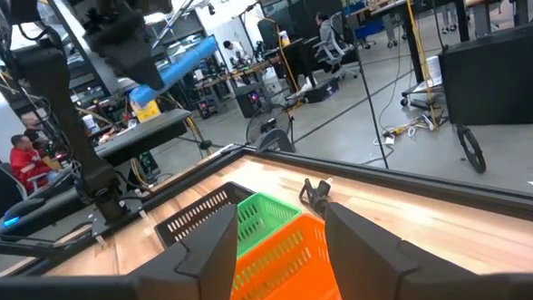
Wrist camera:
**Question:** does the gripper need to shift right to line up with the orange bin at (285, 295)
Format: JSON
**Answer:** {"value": true}

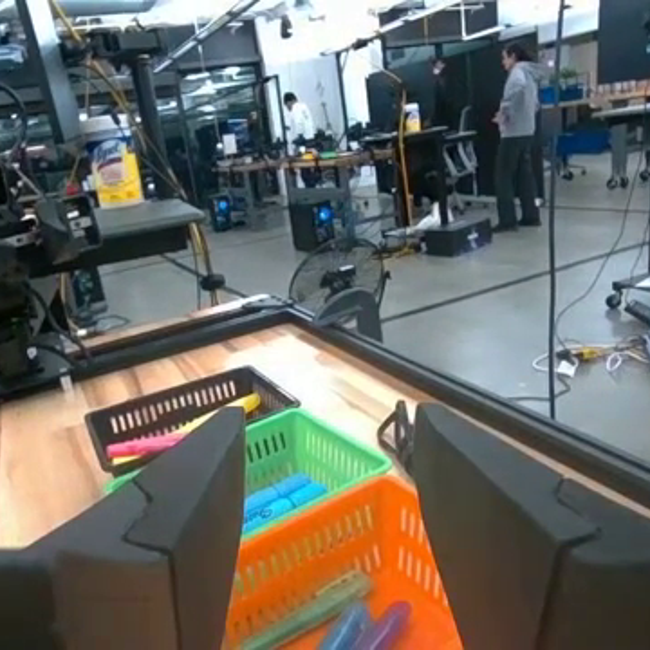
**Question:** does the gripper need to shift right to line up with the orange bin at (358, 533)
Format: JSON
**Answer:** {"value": true}

